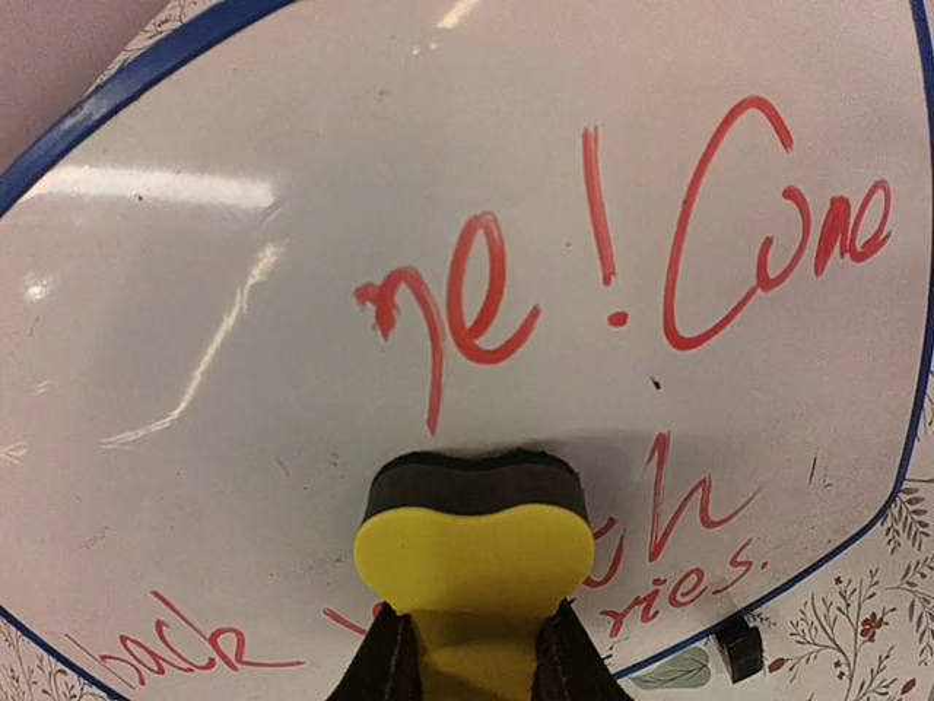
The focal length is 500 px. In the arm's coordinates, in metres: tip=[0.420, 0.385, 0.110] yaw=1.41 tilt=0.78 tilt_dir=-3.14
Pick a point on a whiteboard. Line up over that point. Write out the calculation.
Whiteboard: pixel (618, 240)
Spot straight below the gripper: (475, 603)
Offset right in the image ≈ 0.031 m
Offset up in the image ≈ 0.062 m
Image right, in the arm's axes = (cos(yaw), sin(yaw)) = (cos(1.41), sin(1.41)) = (0.160, 0.987)
Image up, in the arm's axes = (-sin(yaw), cos(yaw)) = (-0.987, 0.160)
Move = offset right * image right + offset up * image up = 0.031 * (0.160, 0.987) + 0.062 * (-0.987, 0.160) = (-0.056, 0.041) m
Target = tip + move = (0.420, 0.385) + (-0.056, 0.041) = (0.364, 0.426) m
Length of the move = sqrt((-0.056)^2 + 0.041^2) = 0.069 m
Lined up before the move (within 0.02 m)? 0.069 >= 0.02, so no
